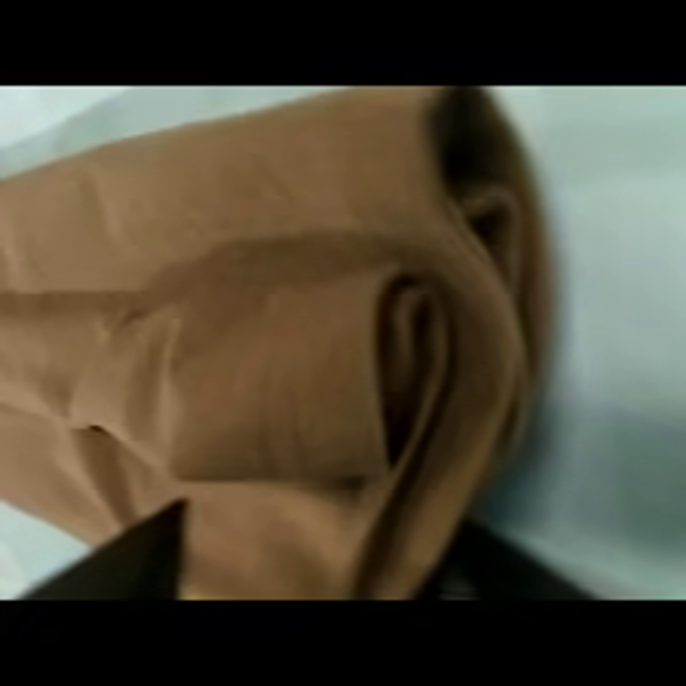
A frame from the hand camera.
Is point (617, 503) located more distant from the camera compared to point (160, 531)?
No.

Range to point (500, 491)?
Roughly 15.5 cm.

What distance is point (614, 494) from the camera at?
Roughly 14.2 cm.

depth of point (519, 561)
Roughly 14.8 cm.

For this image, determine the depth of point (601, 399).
Roughly 13.0 cm.

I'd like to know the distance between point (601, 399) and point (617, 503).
Roughly 2.6 cm.

